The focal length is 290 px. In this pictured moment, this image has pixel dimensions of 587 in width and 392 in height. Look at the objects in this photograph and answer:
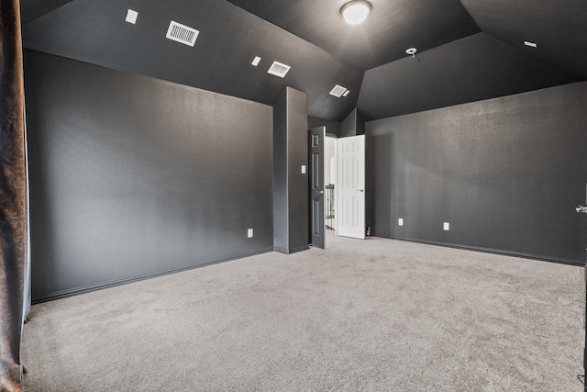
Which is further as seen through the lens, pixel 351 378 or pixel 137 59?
pixel 137 59

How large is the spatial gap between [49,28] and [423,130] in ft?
17.0

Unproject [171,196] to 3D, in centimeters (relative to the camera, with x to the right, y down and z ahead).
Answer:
(-146, 0, 354)

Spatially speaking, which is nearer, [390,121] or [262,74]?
[262,74]

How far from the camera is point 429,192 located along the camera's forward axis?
5.16 meters

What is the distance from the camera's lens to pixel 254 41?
3.41m

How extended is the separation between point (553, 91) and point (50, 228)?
614cm

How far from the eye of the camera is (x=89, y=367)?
175cm

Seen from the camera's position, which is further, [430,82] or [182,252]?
[430,82]

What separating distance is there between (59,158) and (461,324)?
3.77 metres

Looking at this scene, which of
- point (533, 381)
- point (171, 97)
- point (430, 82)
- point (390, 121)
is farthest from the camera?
point (390, 121)

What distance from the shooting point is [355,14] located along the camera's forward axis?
2941 millimetres

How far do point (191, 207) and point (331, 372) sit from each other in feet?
8.74

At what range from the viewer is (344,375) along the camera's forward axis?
1.67 m

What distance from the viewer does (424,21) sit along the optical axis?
3256mm

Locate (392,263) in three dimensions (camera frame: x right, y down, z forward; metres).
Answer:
(1.34, 0.91, 4.00)

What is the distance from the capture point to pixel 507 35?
3277mm

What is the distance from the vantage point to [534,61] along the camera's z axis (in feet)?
12.1

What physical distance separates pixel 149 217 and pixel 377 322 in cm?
263

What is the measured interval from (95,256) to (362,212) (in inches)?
167

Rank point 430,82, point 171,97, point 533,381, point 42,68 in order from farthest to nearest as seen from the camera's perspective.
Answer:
point 430,82
point 171,97
point 42,68
point 533,381

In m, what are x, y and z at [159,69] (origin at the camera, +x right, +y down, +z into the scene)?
(-1.49, -1.40, 3.25)

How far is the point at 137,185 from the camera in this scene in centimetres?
325
